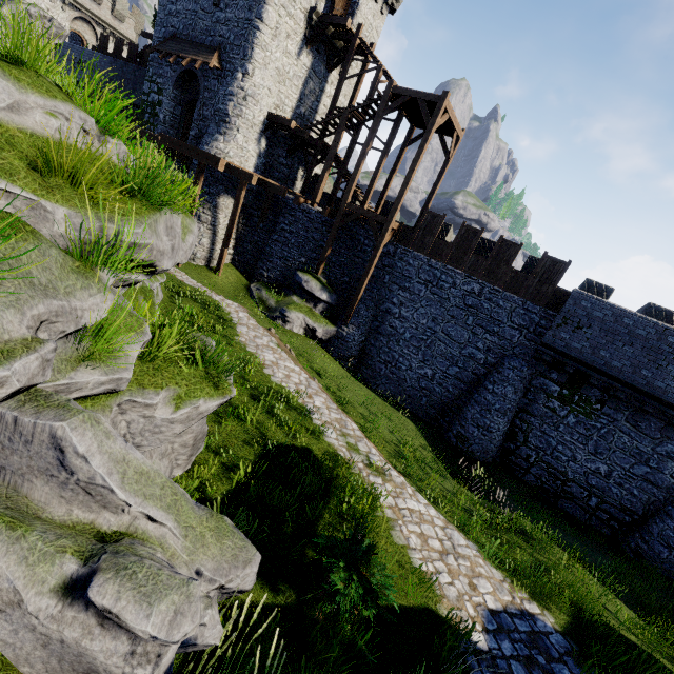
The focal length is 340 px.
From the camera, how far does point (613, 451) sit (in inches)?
570

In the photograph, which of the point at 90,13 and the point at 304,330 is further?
the point at 90,13

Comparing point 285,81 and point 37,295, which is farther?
point 285,81

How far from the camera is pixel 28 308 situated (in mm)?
2684

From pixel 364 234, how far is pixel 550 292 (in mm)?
9847

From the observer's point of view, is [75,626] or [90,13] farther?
[90,13]

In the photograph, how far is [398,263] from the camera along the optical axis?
18547 millimetres

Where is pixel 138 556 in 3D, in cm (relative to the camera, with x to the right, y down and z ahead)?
(-157, 173, 266)

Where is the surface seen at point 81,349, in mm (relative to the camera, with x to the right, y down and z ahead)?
(-2658, 126, 3508)

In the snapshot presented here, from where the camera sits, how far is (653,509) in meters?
13.9

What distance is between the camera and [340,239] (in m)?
19.8

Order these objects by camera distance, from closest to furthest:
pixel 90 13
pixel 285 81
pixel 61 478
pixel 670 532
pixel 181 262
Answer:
pixel 61 478 < pixel 181 262 < pixel 670 532 < pixel 285 81 < pixel 90 13

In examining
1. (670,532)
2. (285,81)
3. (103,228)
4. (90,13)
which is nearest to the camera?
(103,228)

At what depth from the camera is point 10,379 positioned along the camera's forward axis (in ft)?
7.50

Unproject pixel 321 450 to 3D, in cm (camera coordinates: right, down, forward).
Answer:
(-39, 288, 857)

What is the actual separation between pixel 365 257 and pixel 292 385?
11029mm

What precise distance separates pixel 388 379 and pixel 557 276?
31.7ft

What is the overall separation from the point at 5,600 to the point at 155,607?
41.5 inches

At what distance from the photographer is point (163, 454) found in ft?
18.0

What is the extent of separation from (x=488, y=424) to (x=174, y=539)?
15275 mm

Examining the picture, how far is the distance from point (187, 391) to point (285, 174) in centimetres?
2172

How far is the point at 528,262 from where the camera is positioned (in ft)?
61.4

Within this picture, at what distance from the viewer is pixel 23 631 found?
239 centimetres
